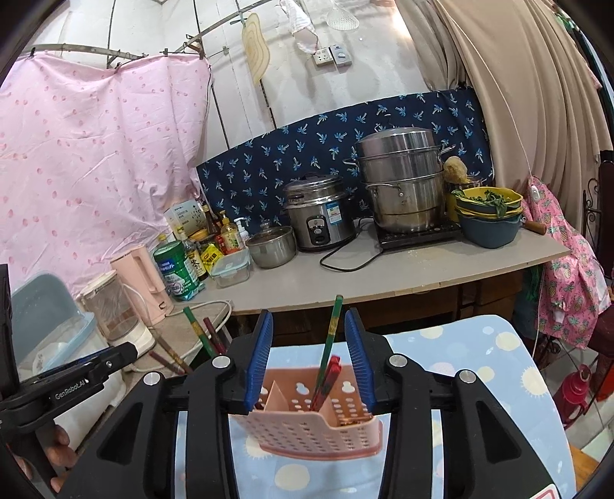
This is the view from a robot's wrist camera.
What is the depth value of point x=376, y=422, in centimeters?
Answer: The depth is 20.6 cm.
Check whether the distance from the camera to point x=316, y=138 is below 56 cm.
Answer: no
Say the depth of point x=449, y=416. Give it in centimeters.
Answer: 5.8 cm, roughly.
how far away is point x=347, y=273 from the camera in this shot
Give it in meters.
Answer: I'd estimate 0.682 m.
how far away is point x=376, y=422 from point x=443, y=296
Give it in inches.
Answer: 21.9 in or so.
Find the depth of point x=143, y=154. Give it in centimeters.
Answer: The camera is 79.1 cm from point x=143, y=154.
